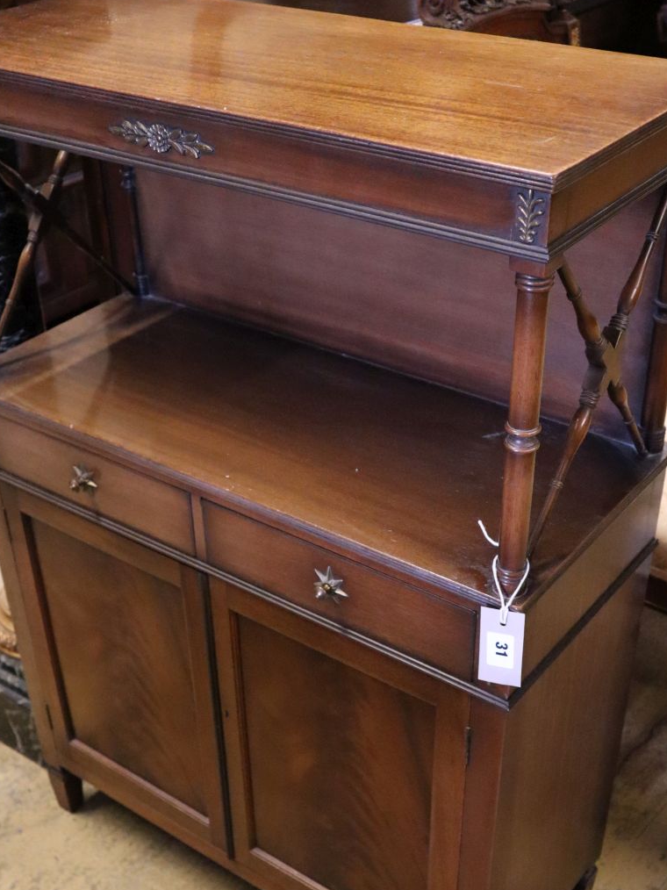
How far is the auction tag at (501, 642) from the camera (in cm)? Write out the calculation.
Opposite edges: (501, 609), (496, 685)
Real size ≈ 8.7 cm
Size in the image = sqrt((501 - 496)^2 + (685 - 609)^2) = 76 px
Focal length ≈ 1170 px
Depth = focal length * real size / size in the image = 1170 * 8.7 / 76 = 133.9 cm
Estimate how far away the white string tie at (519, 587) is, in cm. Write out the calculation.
Opposite edges: (480, 519), (504, 626)
Real size ≈ 12.4 cm
Size in the image = sqrt((504 - 480)^2 + (626 - 519)^2) = 110 px
Depth = focal length * real size / size in the image = 1170 * 12.4 / 110 = 131.9 cm
